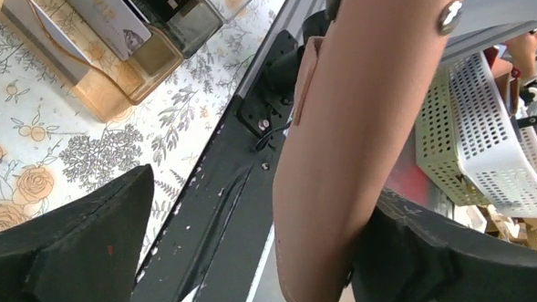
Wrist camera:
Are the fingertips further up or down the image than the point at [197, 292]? up
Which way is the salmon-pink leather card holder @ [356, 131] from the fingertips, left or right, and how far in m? 0.026 right
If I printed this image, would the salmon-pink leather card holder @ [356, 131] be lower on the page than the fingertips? no
